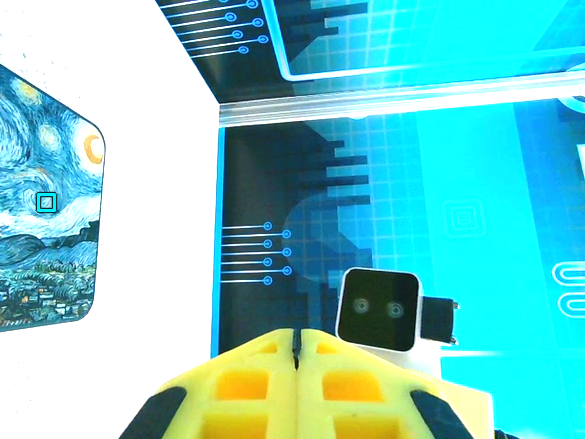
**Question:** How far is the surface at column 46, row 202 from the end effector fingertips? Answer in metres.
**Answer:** From the end effector fingertips to the surface at column 46, row 202 it is 0.177 meters.

